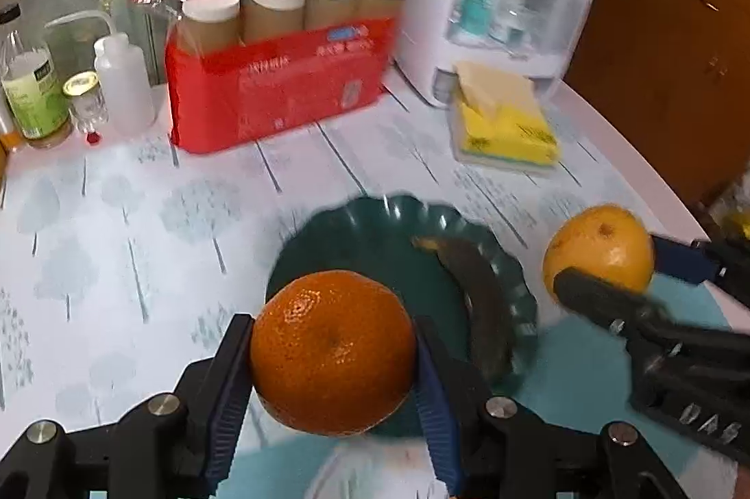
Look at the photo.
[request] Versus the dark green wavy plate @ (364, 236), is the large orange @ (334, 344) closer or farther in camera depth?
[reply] closer
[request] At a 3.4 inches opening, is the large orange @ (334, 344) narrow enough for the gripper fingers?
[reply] yes
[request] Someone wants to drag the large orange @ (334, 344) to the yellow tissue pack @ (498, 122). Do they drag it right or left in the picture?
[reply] right
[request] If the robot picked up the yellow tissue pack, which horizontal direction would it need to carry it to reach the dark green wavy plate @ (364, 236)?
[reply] left
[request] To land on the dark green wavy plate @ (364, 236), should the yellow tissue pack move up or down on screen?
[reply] down
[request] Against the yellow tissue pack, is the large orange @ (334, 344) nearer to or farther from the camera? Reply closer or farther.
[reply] closer
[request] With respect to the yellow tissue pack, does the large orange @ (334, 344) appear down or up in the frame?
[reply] down
